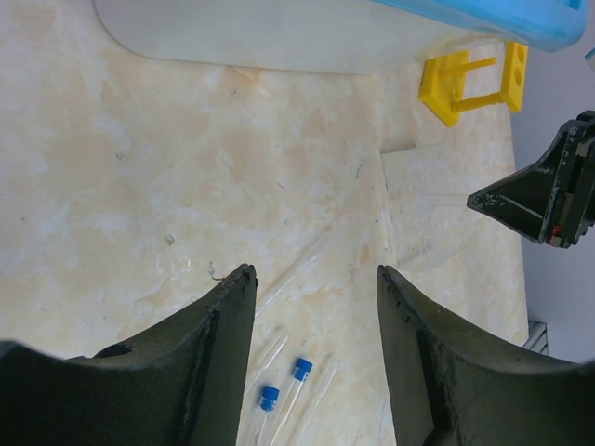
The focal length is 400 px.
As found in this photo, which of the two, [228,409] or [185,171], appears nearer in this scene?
[228,409]

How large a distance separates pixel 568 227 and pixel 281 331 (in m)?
0.243

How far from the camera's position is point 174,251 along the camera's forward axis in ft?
0.915

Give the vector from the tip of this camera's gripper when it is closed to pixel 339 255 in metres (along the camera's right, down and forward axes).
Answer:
(0.034, 0.012, 0.238)

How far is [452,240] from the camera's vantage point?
53.2cm

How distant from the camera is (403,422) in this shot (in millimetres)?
103

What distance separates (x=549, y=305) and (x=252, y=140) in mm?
726

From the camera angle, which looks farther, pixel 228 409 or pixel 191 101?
pixel 191 101

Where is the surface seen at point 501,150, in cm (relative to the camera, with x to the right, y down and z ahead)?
(33.6, -11.8, 64.2)

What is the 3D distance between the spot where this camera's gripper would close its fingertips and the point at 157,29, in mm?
169

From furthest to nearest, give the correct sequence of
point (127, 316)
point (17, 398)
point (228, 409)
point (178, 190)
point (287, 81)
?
point (287, 81) > point (178, 190) > point (127, 316) > point (228, 409) > point (17, 398)

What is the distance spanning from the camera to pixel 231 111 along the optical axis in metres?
0.308

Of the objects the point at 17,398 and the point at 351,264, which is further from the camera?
the point at 351,264

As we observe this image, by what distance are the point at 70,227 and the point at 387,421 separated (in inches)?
14.71

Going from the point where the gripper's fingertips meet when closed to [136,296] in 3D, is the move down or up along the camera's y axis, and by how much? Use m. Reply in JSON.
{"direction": "down", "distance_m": 0.028}

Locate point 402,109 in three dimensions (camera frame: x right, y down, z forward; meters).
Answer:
(0.121, -0.131, 0.456)

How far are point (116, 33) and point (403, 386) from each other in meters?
0.252

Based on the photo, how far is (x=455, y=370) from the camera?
65 millimetres

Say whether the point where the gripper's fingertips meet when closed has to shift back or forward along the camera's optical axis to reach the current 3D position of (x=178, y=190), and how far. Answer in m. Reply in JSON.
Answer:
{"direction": "forward", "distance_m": 0.132}

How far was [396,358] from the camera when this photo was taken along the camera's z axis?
0.111m

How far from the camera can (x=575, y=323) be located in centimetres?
73.5

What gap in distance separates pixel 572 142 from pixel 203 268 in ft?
0.927

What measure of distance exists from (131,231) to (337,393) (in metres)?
0.247

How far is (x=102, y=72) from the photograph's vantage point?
0.249 metres

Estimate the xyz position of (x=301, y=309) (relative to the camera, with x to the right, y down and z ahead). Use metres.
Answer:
(0.004, 0.076, 0.354)

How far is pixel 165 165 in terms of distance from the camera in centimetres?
27.5

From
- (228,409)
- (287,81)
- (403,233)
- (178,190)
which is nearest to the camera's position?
(228,409)
